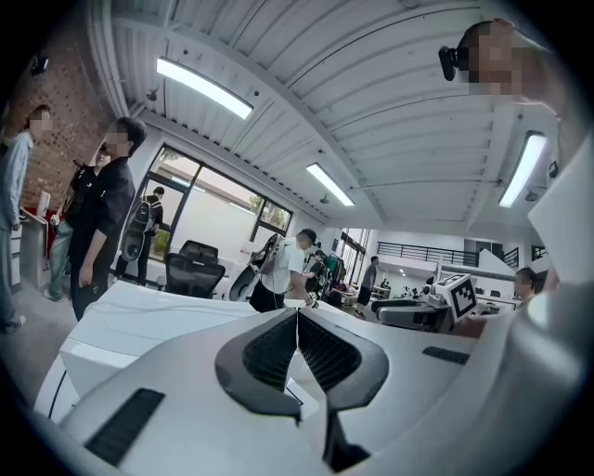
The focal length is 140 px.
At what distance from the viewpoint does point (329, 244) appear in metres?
4.94

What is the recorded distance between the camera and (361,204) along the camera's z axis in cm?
314.1

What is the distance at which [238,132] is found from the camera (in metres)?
1.91

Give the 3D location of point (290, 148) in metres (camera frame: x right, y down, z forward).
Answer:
(-0.117, -1.494, 2.078)

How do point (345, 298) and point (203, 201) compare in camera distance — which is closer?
point (203, 201)

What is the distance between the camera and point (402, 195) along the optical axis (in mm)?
2269

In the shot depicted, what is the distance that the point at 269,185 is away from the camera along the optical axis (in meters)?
3.20

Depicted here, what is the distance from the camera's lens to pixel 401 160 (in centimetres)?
155.9

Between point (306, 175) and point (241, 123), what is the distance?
1.52m

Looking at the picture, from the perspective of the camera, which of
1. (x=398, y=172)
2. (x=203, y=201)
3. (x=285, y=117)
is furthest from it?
(x=203, y=201)

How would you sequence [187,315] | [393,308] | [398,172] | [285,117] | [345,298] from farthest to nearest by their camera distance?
[345,298] > [398,172] > [285,117] > [187,315] > [393,308]

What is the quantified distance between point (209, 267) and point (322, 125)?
2.02m

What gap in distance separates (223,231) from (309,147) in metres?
2.50

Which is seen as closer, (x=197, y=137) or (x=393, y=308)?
(x=393, y=308)

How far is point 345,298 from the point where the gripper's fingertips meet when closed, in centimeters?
473.0

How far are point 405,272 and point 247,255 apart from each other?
5223mm

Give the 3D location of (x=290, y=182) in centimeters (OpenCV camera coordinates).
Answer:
(-14.5, -131.7, 315.4)

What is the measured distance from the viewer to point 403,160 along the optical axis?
5.063ft

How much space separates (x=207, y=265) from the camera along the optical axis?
107.7cm

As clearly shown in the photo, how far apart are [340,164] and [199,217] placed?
2.88 meters

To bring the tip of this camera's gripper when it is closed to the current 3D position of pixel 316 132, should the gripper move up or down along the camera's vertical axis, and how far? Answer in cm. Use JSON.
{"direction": "up", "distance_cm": 132.4}

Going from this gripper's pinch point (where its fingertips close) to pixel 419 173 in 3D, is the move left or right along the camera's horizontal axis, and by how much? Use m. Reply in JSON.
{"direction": "right", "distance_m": 1.840}

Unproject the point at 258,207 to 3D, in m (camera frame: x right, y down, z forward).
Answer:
(-0.996, -0.800, 3.496)

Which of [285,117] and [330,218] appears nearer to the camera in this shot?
[285,117]

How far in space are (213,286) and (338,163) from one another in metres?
2.20

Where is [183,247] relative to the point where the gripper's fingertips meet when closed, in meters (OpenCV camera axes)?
(-0.975, 0.023, 0.890)

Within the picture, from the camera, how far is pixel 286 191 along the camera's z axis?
3515 millimetres
